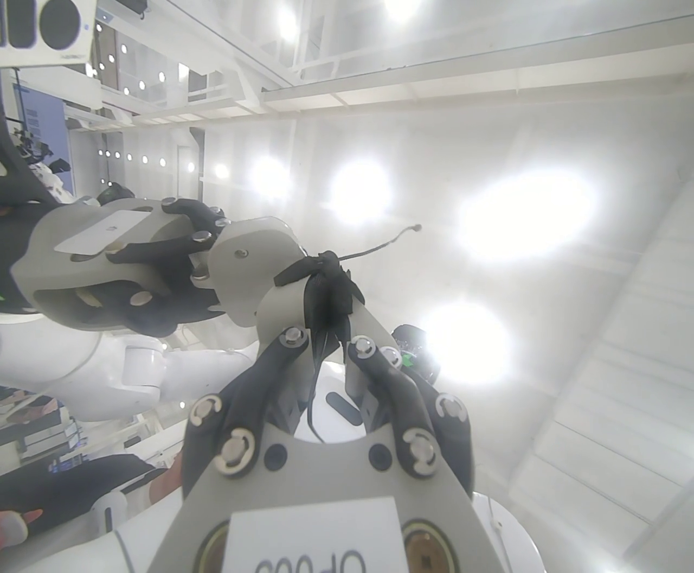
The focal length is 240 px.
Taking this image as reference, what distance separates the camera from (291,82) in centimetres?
451.3

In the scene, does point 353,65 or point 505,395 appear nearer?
point 353,65

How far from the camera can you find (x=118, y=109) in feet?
18.022

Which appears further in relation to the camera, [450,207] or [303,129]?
[303,129]

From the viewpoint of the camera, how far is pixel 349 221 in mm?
4502

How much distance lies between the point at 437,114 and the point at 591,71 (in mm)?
1627

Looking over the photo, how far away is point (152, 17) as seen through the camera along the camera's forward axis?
3852 mm

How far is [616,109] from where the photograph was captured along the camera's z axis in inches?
115.56

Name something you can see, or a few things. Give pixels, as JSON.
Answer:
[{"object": "zip tie", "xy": [379, 247]}]

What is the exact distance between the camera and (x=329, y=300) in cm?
11.3

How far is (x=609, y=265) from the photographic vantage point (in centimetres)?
338.4

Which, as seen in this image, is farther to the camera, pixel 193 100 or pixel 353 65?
pixel 193 100

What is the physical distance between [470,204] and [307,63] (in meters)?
3.729

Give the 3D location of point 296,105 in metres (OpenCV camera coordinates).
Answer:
(-0.689, -3.332, 4.502)

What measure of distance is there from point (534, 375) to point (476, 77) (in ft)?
14.936

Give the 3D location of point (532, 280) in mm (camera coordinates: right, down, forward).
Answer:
(3118, -60, 3799)

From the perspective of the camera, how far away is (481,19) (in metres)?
2.878

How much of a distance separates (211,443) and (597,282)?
5.167 meters
